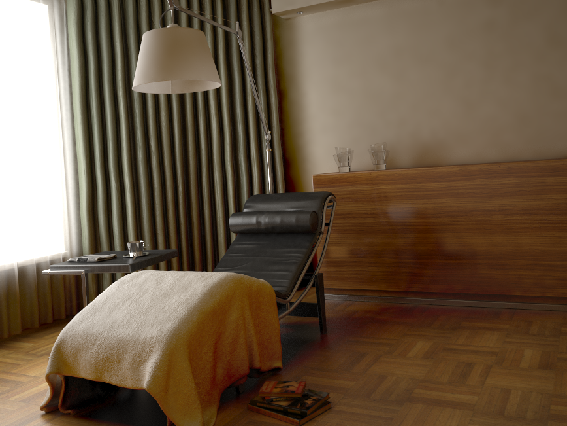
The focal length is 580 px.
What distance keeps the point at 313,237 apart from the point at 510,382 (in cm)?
132

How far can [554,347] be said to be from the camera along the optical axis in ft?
9.43

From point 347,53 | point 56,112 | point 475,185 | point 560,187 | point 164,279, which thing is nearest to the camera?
point 164,279

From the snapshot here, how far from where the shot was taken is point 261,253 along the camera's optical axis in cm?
343

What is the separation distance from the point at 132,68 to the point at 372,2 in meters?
1.85

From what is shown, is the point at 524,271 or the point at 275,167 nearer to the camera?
the point at 524,271

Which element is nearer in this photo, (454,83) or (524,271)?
(524,271)

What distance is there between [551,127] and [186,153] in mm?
2579

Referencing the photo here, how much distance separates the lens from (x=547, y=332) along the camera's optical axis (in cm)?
311

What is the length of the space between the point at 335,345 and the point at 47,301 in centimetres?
201

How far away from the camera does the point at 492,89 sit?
3.92 m

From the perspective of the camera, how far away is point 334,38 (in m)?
4.41

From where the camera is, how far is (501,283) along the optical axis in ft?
11.9

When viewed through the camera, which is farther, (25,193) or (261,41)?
(261,41)

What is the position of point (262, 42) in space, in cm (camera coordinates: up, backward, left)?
(136, -450, 16)

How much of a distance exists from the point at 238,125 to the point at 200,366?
2432 millimetres

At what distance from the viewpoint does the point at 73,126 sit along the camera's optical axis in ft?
13.5

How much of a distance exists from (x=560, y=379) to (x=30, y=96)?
3472 mm

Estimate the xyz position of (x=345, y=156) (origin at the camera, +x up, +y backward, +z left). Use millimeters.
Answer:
(408, -4116, -447)

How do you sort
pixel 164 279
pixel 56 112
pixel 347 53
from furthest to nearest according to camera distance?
pixel 347 53, pixel 56 112, pixel 164 279

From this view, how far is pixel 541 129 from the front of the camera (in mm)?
3807

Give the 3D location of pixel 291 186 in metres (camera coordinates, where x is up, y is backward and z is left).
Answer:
(0.22, -4.72, -0.07)

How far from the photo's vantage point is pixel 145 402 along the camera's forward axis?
257 cm
